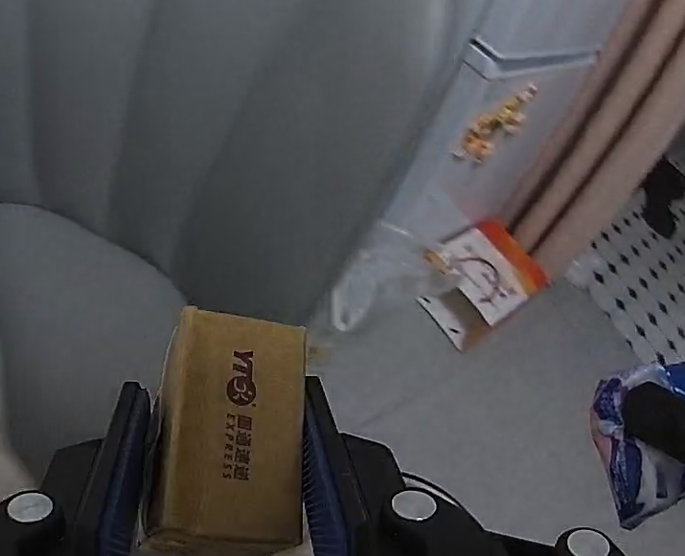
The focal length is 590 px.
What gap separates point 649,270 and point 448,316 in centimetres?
94.6

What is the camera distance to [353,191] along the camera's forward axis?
0.382 m

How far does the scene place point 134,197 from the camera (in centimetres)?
52.8

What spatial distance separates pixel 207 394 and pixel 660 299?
74.40 inches

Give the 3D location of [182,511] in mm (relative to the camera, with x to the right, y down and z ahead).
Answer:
(-25, 38, 88)

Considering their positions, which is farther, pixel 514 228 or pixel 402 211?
pixel 514 228

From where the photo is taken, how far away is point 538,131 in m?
1.154

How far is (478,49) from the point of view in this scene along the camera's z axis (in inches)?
32.55

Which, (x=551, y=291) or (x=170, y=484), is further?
(x=551, y=291)

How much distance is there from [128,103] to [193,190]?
0.320 feet

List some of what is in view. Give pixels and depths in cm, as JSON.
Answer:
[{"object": "packet", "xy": [635, 451], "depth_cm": 18.6}, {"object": "grey armchair", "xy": [199, 20], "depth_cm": 41.7}, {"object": "small brown cardboard box", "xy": [230, 432], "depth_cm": 10.0}]

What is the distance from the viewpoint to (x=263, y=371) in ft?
0.361

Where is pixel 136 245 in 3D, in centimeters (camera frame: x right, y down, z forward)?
(-20.3, -3.2, 55.7)

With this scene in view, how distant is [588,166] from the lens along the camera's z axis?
1.207 metres

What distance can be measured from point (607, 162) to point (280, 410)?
1244 mm

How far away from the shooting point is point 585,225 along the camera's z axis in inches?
49.99

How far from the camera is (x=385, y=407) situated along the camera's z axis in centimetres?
108.9
